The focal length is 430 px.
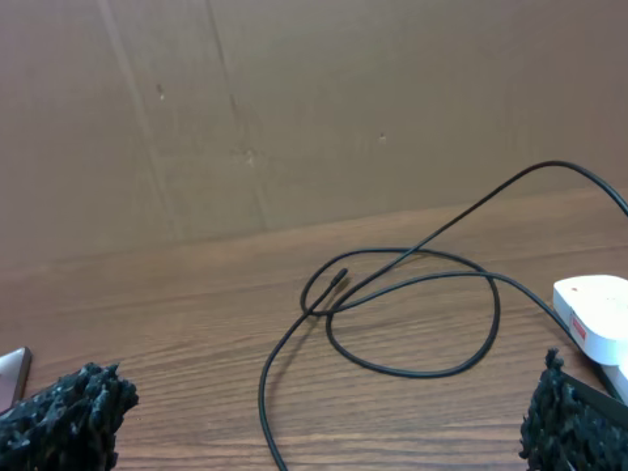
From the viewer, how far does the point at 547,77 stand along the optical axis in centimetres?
53.4

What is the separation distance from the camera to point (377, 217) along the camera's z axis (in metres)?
0.619

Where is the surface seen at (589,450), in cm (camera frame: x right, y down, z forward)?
(5.0, 3.9, 7.5)

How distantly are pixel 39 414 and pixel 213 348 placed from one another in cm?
36.5

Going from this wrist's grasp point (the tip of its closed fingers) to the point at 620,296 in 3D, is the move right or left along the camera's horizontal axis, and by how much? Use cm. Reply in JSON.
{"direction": "right", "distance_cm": 21.8}

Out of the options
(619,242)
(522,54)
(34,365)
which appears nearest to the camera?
(619,242)

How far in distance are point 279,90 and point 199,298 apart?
294 millimetres

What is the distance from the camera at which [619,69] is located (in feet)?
1.711

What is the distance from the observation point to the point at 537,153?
22.70 inches

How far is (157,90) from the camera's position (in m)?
0.595

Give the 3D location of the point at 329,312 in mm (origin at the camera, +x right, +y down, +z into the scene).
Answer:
(16, 77, 427)

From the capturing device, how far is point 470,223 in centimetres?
54.2

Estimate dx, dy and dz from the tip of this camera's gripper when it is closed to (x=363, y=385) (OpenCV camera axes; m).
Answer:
(0.036, 0.085, 0.241)

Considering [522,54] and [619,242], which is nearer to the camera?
[619,242]

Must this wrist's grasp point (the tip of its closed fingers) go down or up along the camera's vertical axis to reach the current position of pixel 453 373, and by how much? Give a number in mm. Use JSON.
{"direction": "down", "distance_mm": 73}

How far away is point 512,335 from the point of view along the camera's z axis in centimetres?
34.8

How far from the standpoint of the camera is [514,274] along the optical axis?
1.394 feet

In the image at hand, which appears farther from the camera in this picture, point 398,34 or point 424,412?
point 398,34

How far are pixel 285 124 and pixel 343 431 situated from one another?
42.0 centimetres

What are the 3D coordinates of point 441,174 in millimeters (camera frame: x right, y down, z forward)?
(183, -87, 602)

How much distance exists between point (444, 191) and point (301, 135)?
0.726ft

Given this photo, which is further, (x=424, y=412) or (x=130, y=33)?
(x=130, y=33)

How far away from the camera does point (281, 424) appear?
1.049 ft

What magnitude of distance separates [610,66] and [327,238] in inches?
16.76

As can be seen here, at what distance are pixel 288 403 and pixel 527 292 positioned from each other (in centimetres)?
23.1

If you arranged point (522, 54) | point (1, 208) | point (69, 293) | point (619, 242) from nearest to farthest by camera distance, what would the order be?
point (619, 242) → point (522, 54) → point (69, 293) → point (1, 208)

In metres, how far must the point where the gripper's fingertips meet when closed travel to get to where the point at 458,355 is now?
0.280
